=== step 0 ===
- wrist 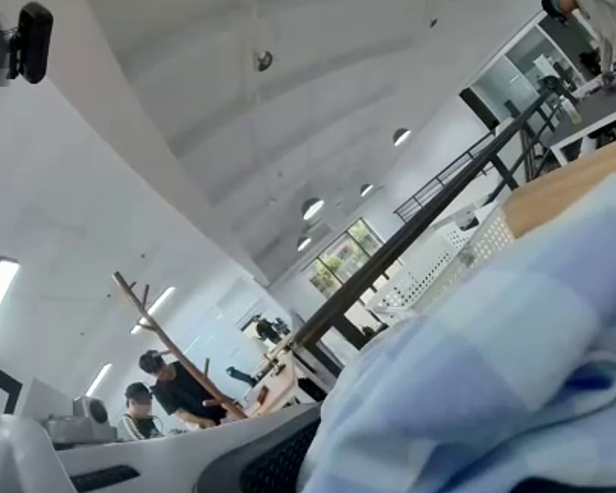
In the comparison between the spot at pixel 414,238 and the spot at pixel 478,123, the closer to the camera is the spot at pixel 414,238.
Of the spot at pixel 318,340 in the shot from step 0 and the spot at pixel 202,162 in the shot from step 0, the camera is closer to the spot at pixel 318,340 in the shot from step 0.
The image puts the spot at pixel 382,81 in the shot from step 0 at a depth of 4.2 meters.
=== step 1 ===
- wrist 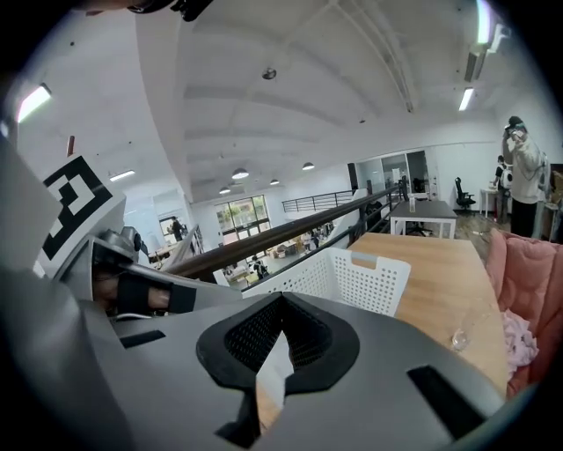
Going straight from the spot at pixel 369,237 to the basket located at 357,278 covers 0.7 meters.
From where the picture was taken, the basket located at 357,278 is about 0.3 meters away.
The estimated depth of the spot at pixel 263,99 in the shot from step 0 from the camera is 3.3 meters.
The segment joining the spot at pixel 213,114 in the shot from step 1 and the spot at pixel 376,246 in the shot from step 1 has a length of 3.8 meters.
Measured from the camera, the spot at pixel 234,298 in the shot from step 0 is 5.0 meters away.
